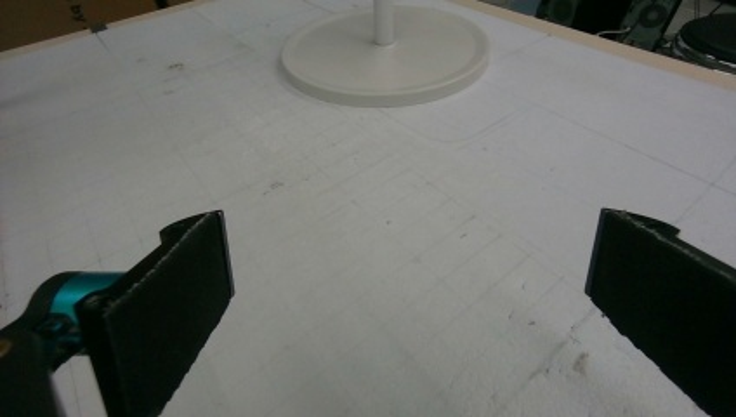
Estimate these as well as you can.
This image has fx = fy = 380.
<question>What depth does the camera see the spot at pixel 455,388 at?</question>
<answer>roughly 6.3 in</answer>
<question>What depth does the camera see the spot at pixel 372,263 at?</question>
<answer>roughly 8.2 in</answer>
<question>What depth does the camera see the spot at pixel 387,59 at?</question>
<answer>roughly 14.0 in</answer>
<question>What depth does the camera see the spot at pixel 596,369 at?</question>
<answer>roughly 6.3 in</answer>
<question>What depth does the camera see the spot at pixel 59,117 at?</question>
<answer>roughly 13.4 in</answer>
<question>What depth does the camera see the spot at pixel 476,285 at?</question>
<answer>roughly 7.6 in</answer>
